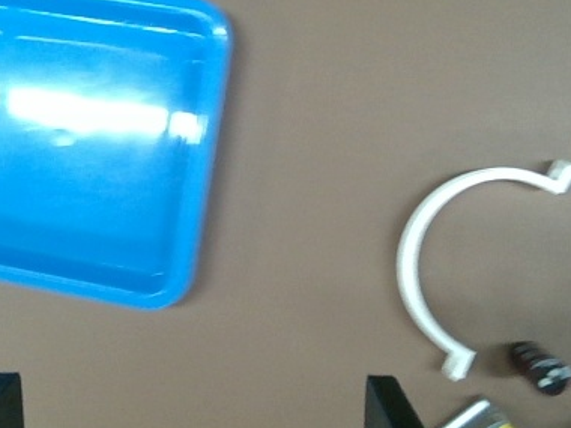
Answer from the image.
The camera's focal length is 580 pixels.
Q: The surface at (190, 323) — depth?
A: The surface at (190, 323) sits about 51.6 cm away.
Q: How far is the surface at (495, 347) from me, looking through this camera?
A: The camera is 51.8 cm from the surface at (495, 347).
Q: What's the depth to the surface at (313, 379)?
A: Around 52.1 cm.
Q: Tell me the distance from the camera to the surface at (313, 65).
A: That's 49.4 cm.
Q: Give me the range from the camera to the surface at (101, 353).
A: The depth is 51.9 cm.
